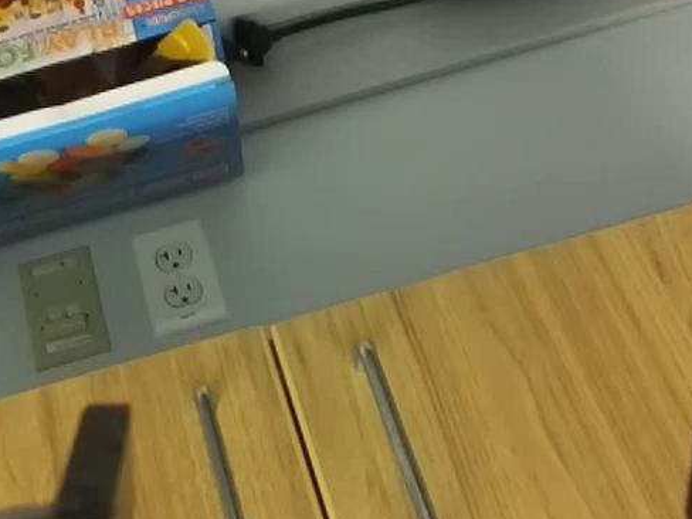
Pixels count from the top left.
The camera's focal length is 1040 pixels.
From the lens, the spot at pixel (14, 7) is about 837 millimetres away.
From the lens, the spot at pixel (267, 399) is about 501 millimetres away.
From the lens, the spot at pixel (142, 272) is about 954 millimetres away.
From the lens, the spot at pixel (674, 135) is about 1003 millimetres away.
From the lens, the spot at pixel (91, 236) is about 977 millimetres away.
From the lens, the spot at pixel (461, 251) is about 950 millimetres away.
